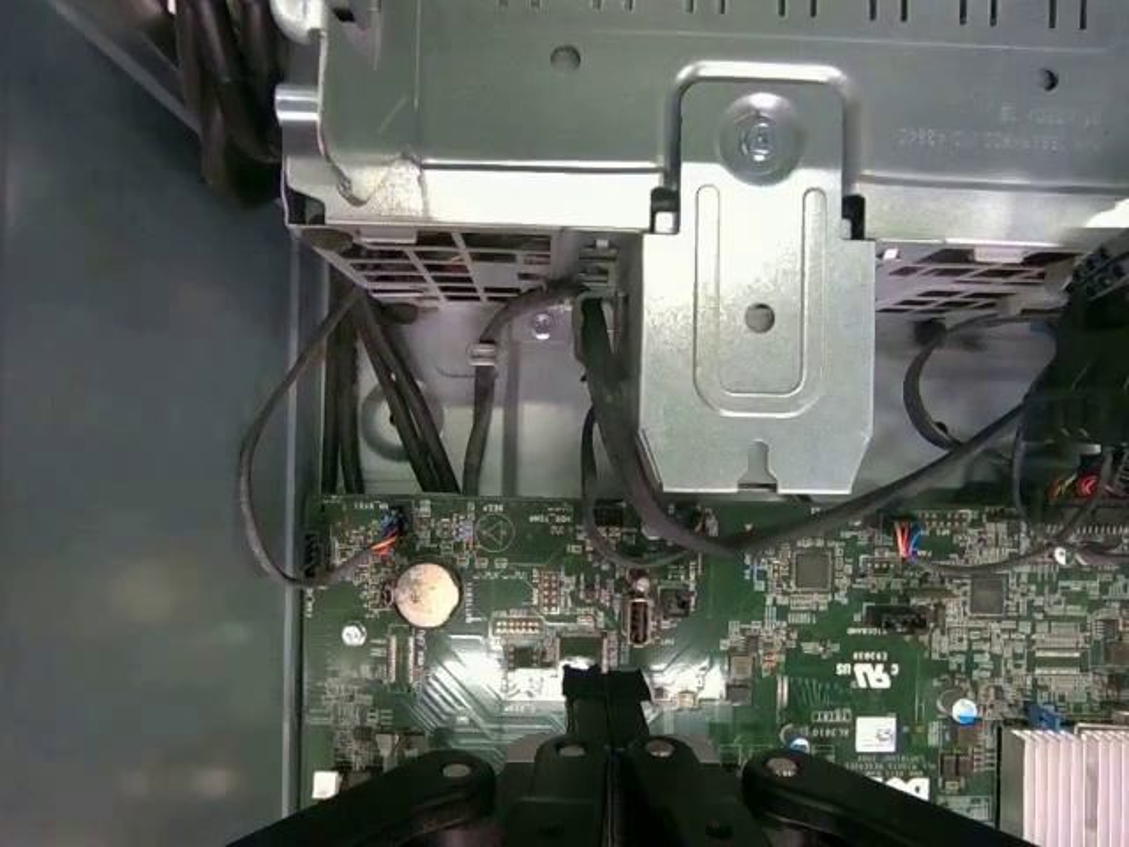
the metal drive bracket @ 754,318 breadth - 48mm
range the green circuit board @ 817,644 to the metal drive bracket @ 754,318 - 132mm
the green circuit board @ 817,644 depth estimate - 227mm
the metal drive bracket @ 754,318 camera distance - 144mm
